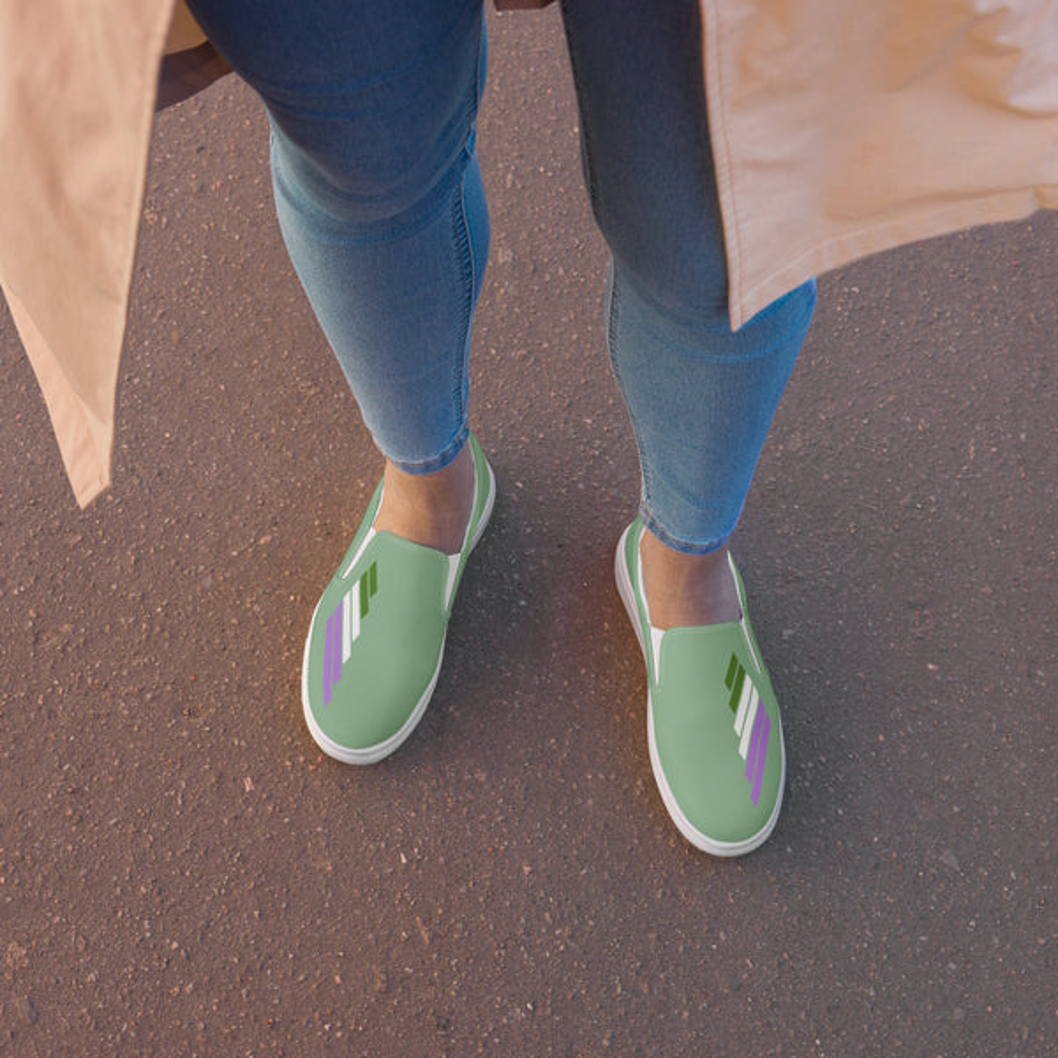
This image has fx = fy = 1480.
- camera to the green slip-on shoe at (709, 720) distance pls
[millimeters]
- About 1084 millimeters
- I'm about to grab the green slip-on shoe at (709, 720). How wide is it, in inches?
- About 3.7 inches
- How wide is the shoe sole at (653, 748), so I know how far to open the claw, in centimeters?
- About 9.3 centimeters
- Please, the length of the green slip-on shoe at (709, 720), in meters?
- About 0.253 meters
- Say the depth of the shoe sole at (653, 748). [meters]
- About 1.103 meters
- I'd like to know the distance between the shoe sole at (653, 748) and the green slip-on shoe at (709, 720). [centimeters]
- About 5.0 centimeters
